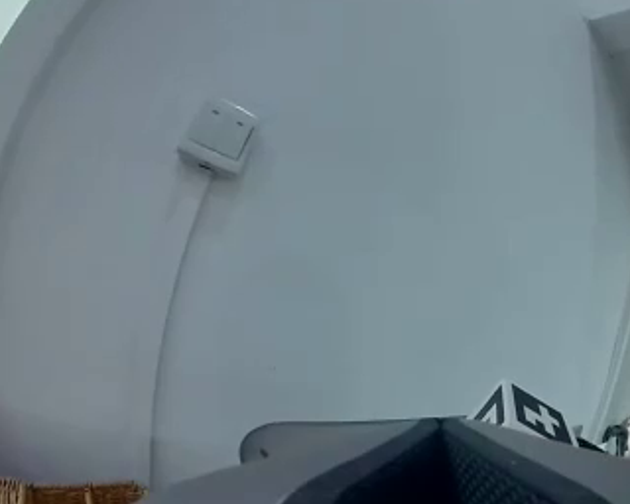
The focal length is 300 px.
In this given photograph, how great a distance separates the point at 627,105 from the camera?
2.840ft

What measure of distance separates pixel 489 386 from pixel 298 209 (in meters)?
0.64

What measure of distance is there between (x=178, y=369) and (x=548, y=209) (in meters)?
0.93

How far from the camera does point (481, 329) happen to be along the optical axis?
0.60m

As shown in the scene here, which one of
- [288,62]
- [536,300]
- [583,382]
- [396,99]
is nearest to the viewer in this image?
[288,62]

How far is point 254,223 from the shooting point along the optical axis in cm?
44.9

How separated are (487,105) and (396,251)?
1.355ft

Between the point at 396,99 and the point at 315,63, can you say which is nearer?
the point at 315,63

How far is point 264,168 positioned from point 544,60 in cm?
86.0

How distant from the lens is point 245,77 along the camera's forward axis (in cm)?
42.7

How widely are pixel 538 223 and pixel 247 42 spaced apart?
0.78m

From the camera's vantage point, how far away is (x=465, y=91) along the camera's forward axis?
0.54 meters

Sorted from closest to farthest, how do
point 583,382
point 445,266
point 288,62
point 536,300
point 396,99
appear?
point 288,62 < point 396,99 < point 445,266 < point 536,300 < point 583,382

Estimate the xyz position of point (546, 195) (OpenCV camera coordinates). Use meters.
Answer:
(0.629, -0.179, 0.659)

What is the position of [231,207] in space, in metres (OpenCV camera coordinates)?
(-0.117, -0.061, 0.439)

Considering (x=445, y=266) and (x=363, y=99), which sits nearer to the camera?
(x=363, y=99)

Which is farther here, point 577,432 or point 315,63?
point 577,432

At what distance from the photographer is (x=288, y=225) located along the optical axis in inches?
18.23

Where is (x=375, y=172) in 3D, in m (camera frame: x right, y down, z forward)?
(0.096, -0.137, 0.498)

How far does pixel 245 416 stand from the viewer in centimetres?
45.3

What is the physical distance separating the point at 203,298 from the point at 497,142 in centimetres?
66.4

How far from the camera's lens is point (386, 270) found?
516 mm

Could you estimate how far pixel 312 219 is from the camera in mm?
473
